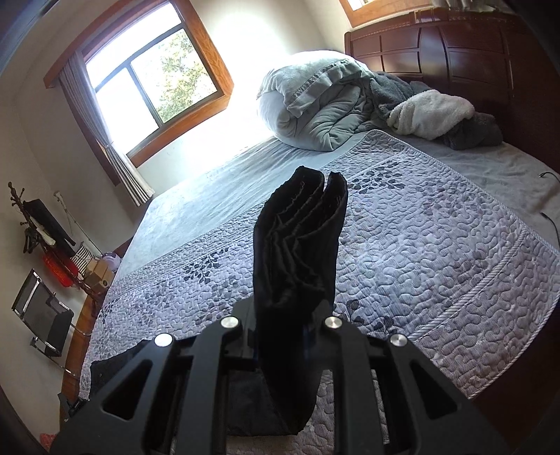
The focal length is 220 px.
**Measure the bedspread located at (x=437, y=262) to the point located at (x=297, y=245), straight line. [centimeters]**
36.0

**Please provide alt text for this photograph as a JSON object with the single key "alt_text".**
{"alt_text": "A gripper holding up a black cloth above a bed in a room with a window, seen at a tilted angle."}

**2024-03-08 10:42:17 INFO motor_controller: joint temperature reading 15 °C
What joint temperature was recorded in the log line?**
The recorded joint temperature was 15 °C.

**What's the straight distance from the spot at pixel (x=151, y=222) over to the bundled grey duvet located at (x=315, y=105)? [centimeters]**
119.9

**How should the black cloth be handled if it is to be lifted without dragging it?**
Grip it firmly and lift straight up.

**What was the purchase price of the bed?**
The photo cannot show that.

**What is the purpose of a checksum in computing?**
A checksum is used to detect errors in data that has been stored or transmitted.

